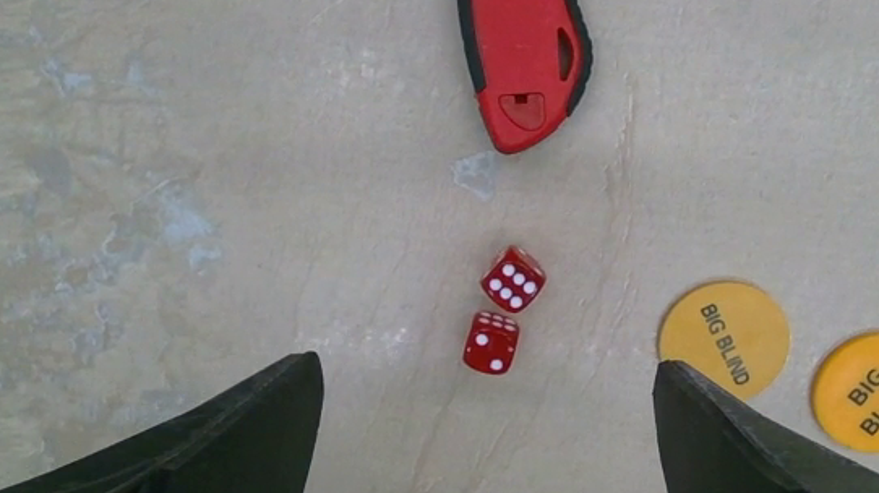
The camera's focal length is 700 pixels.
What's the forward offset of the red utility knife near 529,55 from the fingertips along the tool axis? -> 0.111 m
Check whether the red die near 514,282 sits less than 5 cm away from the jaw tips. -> no
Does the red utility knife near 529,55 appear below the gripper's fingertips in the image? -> no
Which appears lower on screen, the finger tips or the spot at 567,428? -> the spot at 567,428
